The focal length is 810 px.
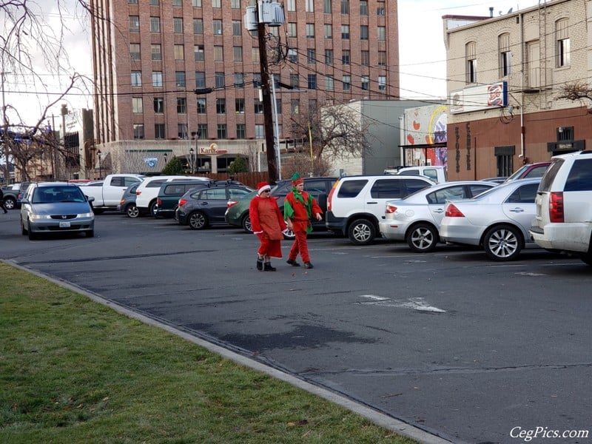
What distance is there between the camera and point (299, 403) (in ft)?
19.7

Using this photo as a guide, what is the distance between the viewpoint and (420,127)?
6181cm

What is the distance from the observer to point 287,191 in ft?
81.6

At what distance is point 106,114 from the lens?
12.3 metres

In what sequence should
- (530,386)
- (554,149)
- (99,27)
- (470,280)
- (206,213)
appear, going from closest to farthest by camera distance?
(530,386)
(99,27)
(470,280)
(206,213)
(554,149)

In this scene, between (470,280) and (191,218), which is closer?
(470,280)

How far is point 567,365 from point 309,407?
9.02 ft

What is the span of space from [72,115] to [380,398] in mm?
6222

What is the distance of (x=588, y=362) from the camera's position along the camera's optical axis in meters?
7.39

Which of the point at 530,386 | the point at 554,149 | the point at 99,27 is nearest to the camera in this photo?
the point at 530,386

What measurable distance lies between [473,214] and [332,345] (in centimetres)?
833

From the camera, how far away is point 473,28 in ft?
145

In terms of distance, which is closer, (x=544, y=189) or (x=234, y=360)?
(x=234, y=360)

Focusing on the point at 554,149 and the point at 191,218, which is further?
the point at 554,149

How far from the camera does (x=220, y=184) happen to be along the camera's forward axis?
29172mm

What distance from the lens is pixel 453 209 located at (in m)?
16.3

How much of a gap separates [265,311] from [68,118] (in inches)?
157

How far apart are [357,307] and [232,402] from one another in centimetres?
499

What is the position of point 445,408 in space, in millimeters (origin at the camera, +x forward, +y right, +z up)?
(6074, 1125, -1397)

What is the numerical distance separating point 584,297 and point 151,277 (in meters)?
7.73

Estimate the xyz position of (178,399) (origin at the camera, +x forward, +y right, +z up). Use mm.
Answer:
(6184, -896, -1360)

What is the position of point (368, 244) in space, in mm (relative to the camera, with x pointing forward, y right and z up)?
(20750, 1869, -579)

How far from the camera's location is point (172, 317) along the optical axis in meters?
10.7
